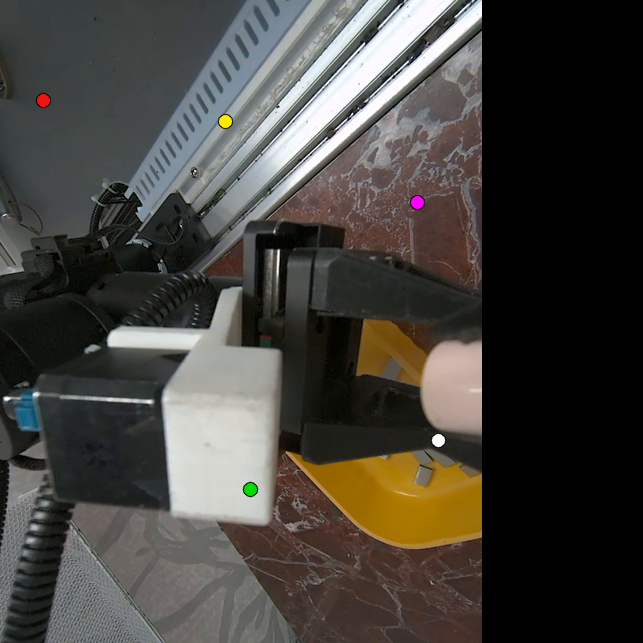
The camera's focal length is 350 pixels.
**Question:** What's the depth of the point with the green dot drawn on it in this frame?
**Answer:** Maybe 6.4 centimetres.

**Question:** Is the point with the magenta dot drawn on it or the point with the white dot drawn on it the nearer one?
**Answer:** The point with the white dot drawn on it is closer to the camera.

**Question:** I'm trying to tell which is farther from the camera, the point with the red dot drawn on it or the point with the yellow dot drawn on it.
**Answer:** Looks like the point with the red dot drawn on it.

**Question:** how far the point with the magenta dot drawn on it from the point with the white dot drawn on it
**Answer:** Roughly 25.4 centimetres in a straight line.

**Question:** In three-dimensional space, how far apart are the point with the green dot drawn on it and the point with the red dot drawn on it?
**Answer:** Around 56.7 centimetres.

